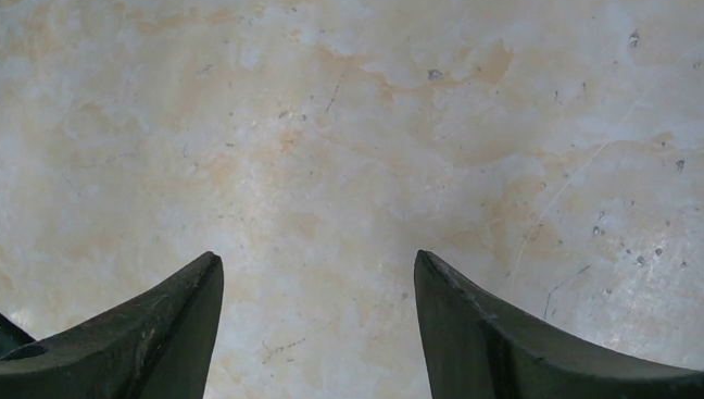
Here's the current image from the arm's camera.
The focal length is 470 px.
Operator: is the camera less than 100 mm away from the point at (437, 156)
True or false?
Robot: false
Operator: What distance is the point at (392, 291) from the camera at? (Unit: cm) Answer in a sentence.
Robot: Seen from the camera, the point at (392, 291) lies at a depth of 24 cm.
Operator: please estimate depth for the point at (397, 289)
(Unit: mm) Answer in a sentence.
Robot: The point at (397, 289) sits 242 mm from the camera.
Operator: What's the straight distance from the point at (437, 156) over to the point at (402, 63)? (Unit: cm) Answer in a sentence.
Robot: The distance of the point at (437, 156) from the point at (402, 63) is about 5 cm.
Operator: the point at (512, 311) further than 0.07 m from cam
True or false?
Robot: true
